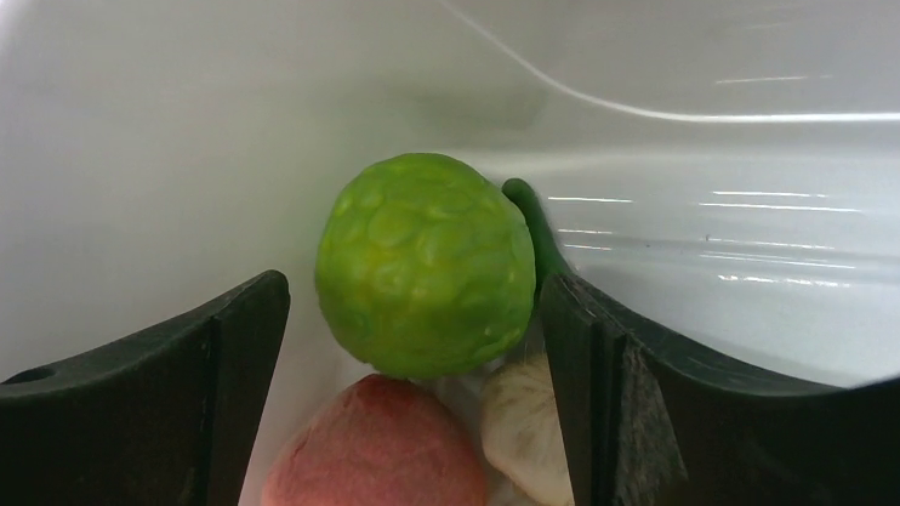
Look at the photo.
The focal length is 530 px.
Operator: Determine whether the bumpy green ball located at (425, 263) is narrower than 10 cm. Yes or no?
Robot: Yes.
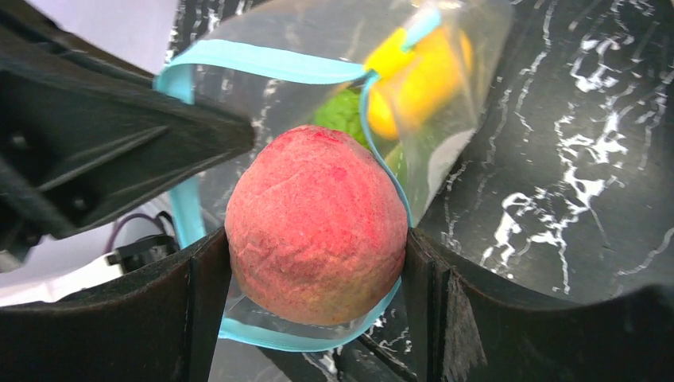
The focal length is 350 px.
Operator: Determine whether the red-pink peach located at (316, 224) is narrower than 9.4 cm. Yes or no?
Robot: Yes.
